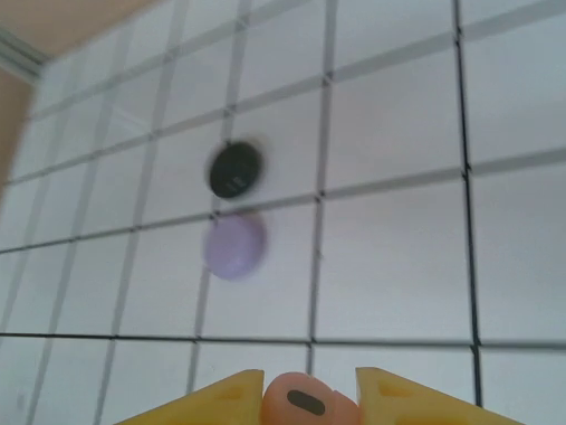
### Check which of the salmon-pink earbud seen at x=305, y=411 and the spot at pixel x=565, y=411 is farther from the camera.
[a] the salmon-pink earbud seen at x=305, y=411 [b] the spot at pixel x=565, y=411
b

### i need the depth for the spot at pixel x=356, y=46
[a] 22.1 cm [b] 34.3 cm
b

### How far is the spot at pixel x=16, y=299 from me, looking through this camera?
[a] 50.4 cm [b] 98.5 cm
a

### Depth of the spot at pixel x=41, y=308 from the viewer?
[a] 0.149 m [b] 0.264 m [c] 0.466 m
c

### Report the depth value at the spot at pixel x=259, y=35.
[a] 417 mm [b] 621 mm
a

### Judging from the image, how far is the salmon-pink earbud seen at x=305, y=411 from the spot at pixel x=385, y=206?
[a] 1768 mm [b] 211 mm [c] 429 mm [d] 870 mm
b

